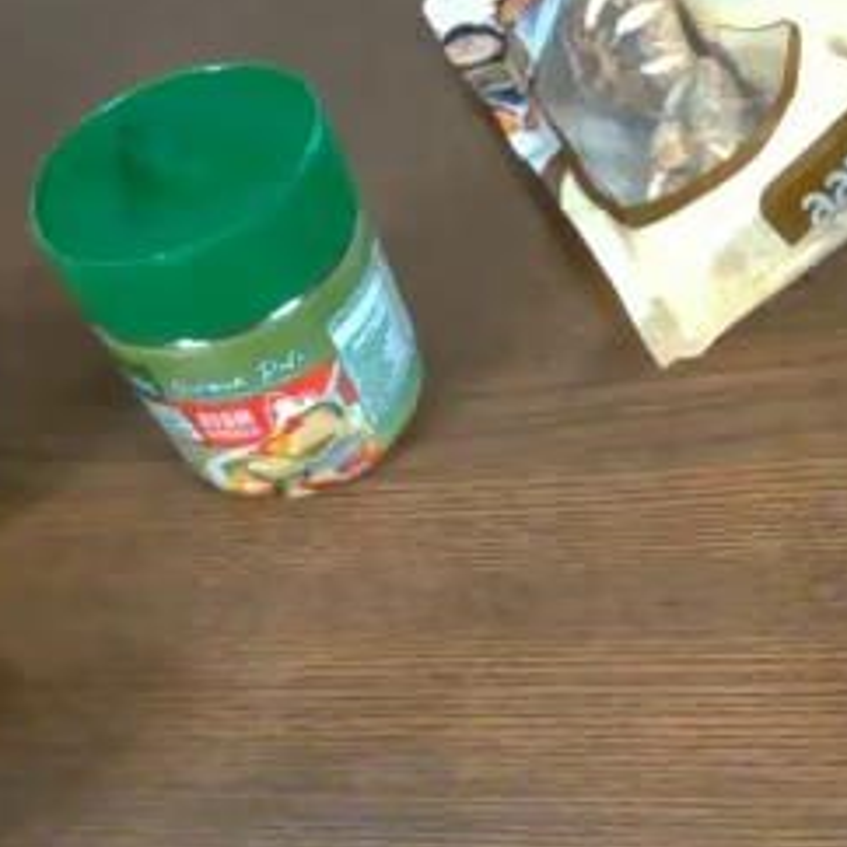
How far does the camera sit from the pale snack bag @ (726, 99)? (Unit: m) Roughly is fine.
Approx. 0.29 m
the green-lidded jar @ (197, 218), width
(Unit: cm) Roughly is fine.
Approx. 6 cm
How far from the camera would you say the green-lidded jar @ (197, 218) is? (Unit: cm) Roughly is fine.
Approx. 23 cm
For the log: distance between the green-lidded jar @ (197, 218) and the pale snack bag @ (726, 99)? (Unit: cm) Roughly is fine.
Approx. 14 cm
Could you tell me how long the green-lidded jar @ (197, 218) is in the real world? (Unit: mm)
Approx. 100 mm
